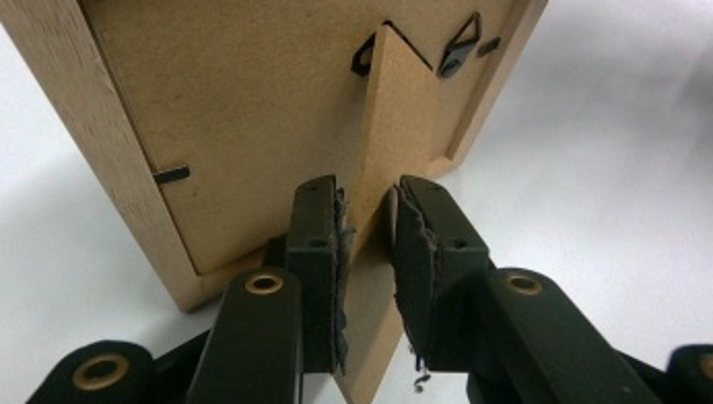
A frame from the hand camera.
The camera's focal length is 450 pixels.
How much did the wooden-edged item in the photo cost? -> I can't tell its price from the photo.
9.4 cm: is the point at [658, 81] farther than that from the camera? -> Yes.
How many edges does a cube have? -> 12 edges
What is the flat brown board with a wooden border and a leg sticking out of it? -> The back of a picture frame
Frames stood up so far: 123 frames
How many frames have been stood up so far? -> 123 frames
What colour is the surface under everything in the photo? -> White
